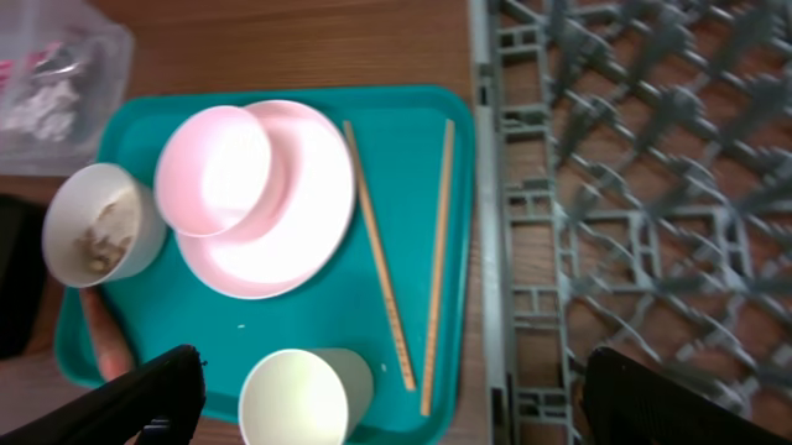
Question: If the image is split into two equal columns numbered 0 and 1 from the left, which holds the teal tray at pixel x=175, y=313, column 1 or column 0?
Answer: column 0

Question: Would pushing the cup toward the gripper mean moving it leftward in the camera's view?
Answer: no

Question: Moving sideways at a steady speed, the teal tray at pixel x=175, y=313 would exit the picture slowest by heading which way, right or left?
Answer: right

